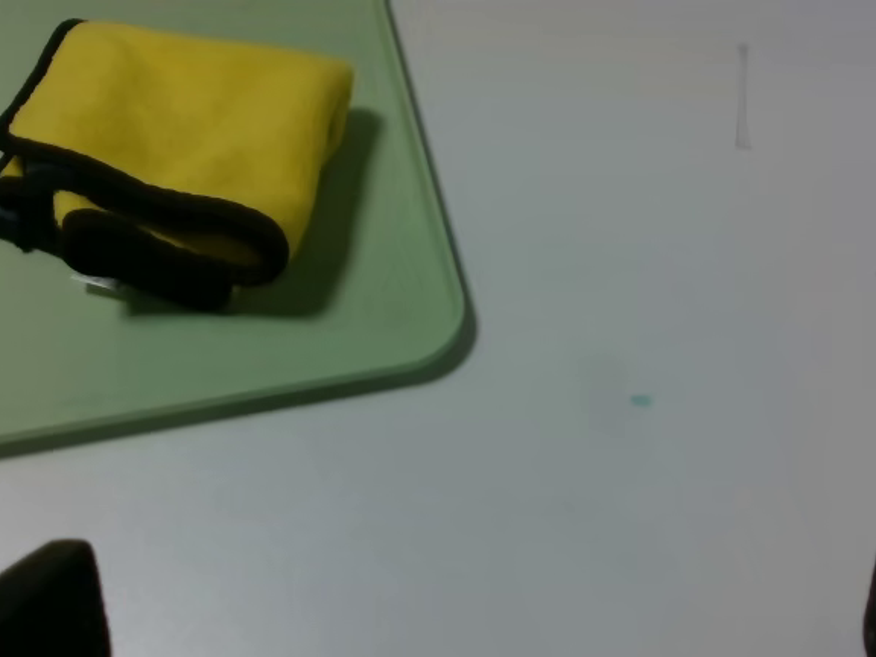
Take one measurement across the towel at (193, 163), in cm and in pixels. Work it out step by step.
True size ≈ 14.7 cm
Opposite edges: (7, 111), (313, 197)
Size in pixels = √((313 − 7)² + (197 − 111)²) = 318 px
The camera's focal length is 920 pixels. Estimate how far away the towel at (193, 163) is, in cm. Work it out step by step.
Depth = focal length × true size / size in pixels = 920 × 14.7 / 318 = 42.5 cm
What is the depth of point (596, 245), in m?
0.44
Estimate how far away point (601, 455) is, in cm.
38.5
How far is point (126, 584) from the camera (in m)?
0.36
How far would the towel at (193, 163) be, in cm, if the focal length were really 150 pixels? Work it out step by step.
Depth = focal length × true size / size in pixels = 150 × 14.7 / 318 = 6.9 cm
